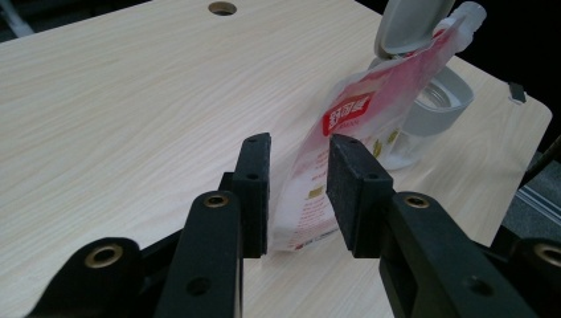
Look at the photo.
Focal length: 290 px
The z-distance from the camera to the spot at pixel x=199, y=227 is 6.5 centimetres.
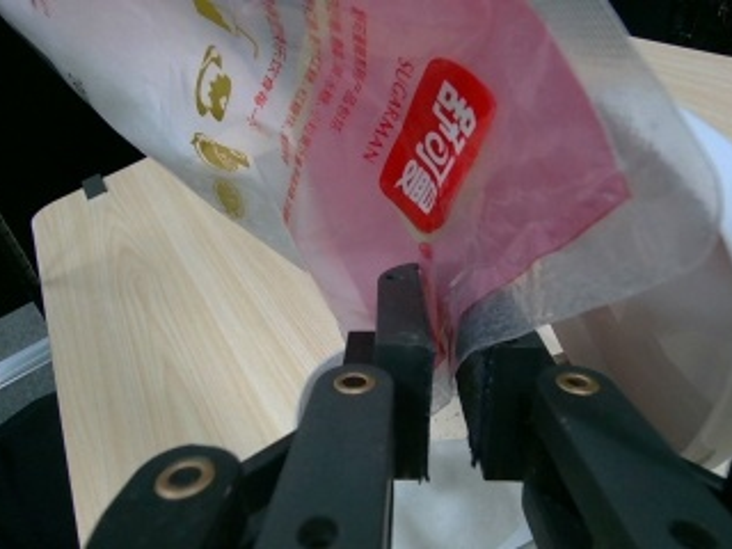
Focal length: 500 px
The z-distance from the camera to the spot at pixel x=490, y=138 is 7.8 centimetres.
